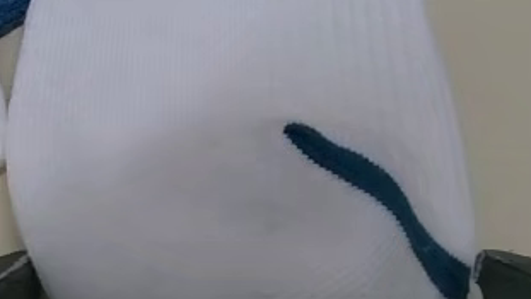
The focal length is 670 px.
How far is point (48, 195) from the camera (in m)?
0.101
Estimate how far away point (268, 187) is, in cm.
10.0
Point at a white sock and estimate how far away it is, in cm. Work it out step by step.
Pixel: (229, 36)
Edge pixels: (12, 110), (453, 110)
Size in the image = 453 - 12 = 441 px
Physical size ≈ 7.7 cm
Depth = focal length × physical size / size in the image = 670 × 7.7 / 441 = 11.7 cm
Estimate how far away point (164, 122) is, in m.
0.108
